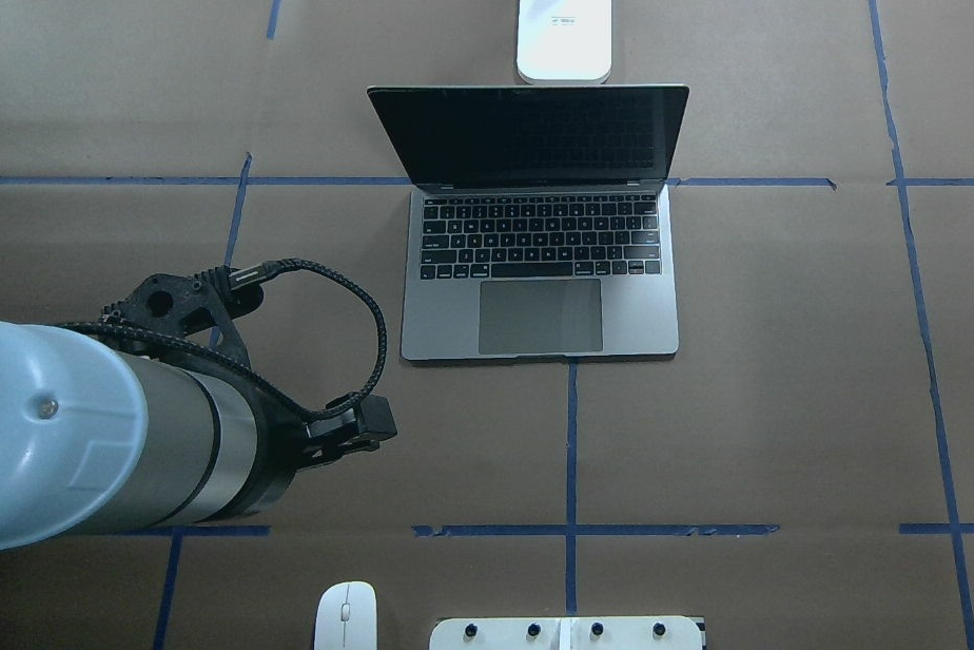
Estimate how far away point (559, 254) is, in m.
0.854
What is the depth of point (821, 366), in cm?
82.0
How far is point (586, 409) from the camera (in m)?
0.797
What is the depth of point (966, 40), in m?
0.976
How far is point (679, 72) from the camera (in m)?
0.954
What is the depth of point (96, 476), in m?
0.260
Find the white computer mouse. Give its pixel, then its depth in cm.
(347, 611), 70.7 cm
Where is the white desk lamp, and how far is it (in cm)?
(564, 13), 96.1 cm
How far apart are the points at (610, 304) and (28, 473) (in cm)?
63.1
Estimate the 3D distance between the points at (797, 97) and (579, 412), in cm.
48.6
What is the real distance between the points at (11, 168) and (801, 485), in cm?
99.7
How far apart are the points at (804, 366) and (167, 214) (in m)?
0.767
